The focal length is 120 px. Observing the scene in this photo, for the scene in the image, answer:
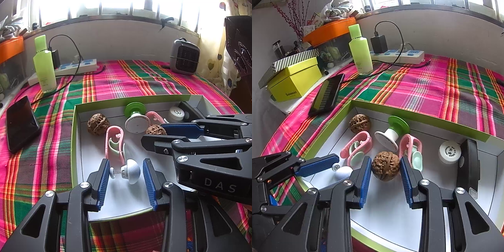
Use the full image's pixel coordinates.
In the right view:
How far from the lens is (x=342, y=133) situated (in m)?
0.186

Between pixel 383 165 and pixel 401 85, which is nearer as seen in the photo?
pixel 383 165

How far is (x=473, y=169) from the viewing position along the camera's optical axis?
8.3cm

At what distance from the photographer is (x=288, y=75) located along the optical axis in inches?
11.56

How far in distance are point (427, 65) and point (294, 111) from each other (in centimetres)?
42.4

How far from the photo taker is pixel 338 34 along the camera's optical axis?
0.372m

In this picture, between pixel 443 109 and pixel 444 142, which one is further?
pixel 443 109

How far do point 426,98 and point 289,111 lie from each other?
1.365 ft

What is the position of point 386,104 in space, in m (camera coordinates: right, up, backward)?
(0.015, 0.040, -0.212)

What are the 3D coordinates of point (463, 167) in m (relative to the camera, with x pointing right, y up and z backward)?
(0.088, -0.043, -0.095)

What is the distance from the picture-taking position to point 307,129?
22.9cm

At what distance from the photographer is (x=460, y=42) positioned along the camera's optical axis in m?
0.291

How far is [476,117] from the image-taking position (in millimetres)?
149

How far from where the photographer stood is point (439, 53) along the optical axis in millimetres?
384

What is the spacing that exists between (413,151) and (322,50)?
0.589 meters

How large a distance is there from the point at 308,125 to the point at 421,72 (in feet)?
0.983

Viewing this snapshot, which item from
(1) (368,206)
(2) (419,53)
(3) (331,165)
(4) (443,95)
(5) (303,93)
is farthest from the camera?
(5) (303,93)
